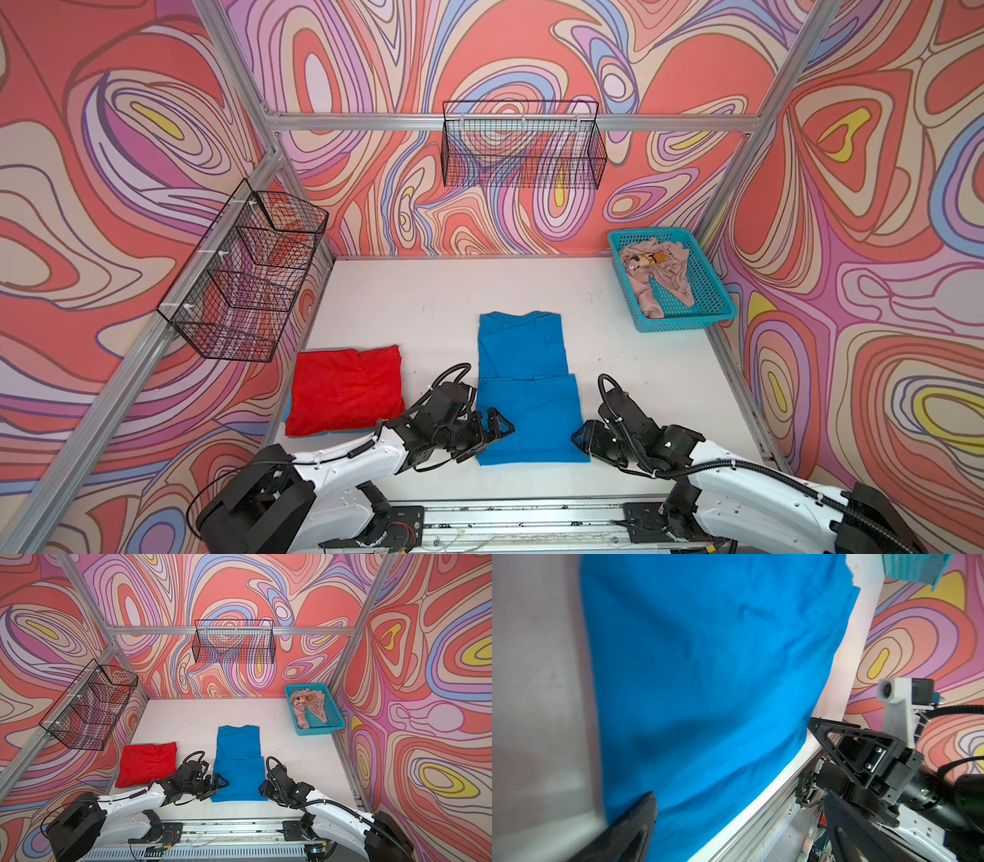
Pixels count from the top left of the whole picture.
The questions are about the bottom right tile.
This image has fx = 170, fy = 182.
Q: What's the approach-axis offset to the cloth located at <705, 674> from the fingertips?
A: 2.3 cm
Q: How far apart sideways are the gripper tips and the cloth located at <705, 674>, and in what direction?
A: left: 1.6 cm
